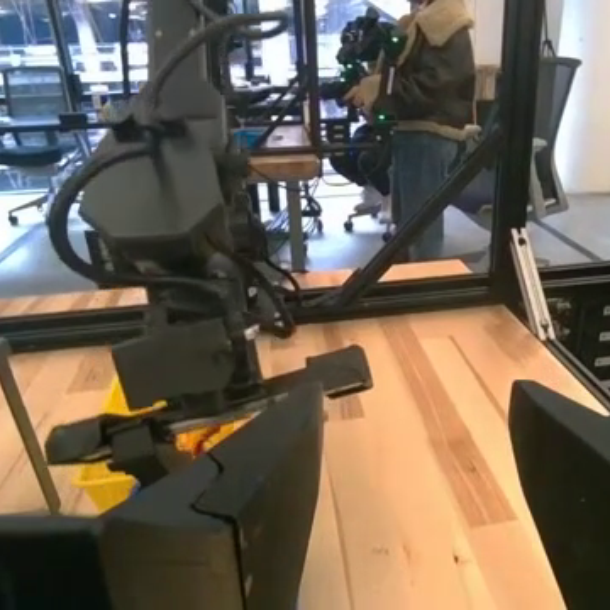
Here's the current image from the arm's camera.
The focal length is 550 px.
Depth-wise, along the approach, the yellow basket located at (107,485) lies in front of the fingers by 8.5 inches.
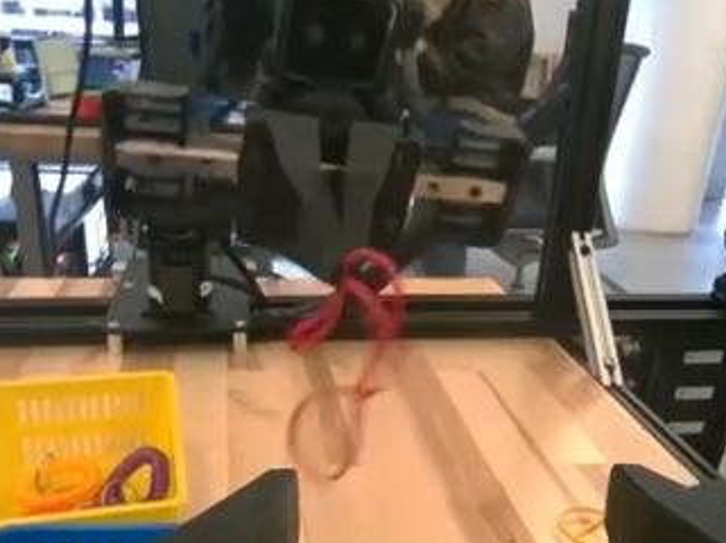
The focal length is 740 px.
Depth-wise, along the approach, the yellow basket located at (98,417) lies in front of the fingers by 13.0 inches.
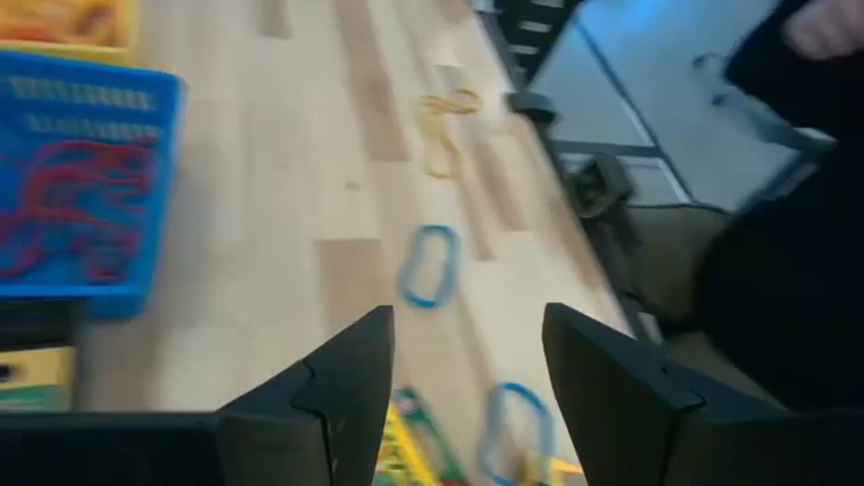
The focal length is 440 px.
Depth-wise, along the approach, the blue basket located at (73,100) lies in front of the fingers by 7.3 inches.
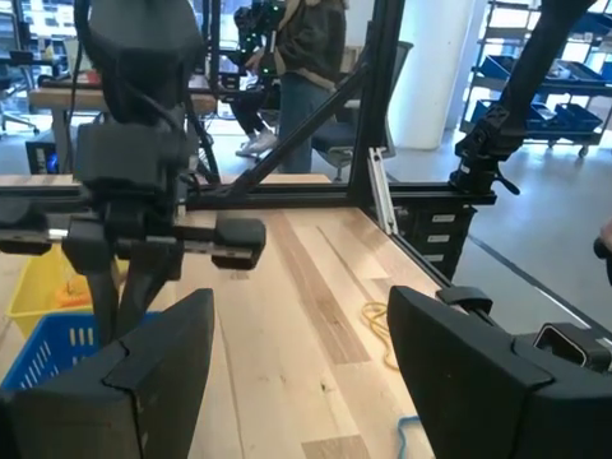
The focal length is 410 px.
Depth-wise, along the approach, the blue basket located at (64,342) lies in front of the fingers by 7.1 inches.
